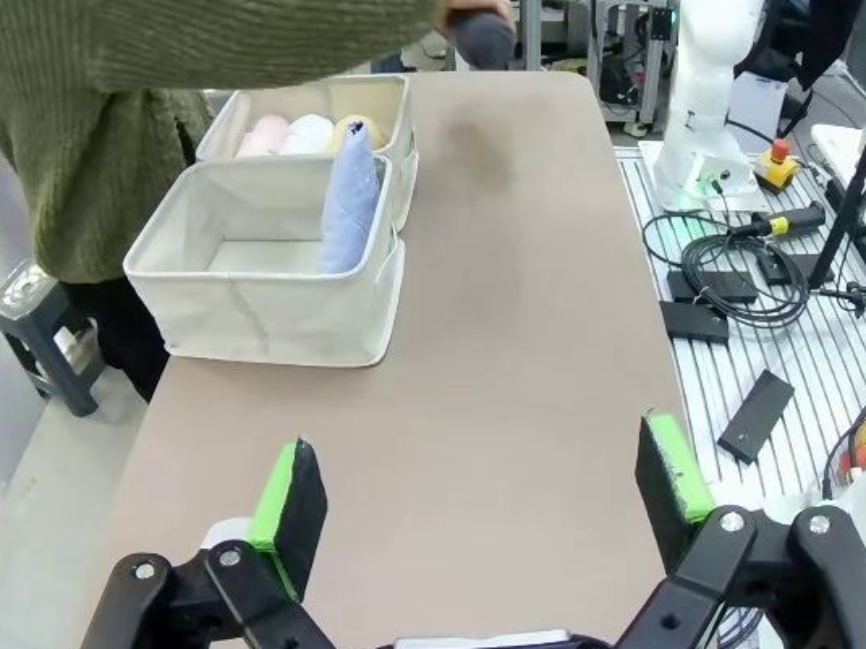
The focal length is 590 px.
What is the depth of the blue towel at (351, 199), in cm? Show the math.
Real size ≈ 5.8 cm
Edge pixels: (326, 194), (376, 205)
Size in the image = √((376 − 326)² + (205 − 194)²) = 51 px
Depth = focal length × real size / size in the image = 590 × 5.8 / 51 = 67.1 cm
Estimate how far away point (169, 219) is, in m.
0.69
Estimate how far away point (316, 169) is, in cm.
72.9
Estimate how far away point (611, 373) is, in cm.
61.6
